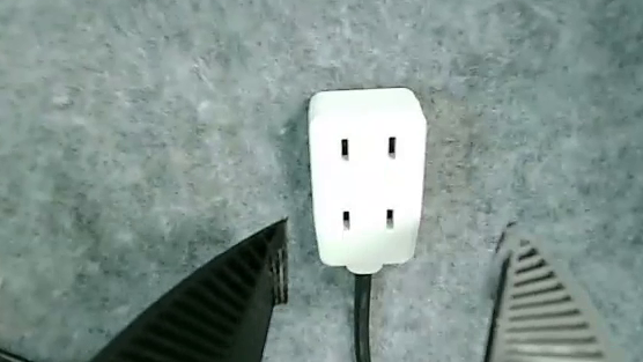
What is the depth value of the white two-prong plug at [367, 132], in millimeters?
Roughly 129 mm from the viewpoint.
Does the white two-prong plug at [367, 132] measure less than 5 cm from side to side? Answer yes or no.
yes
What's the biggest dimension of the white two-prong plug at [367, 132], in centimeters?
5.1 cm or so.
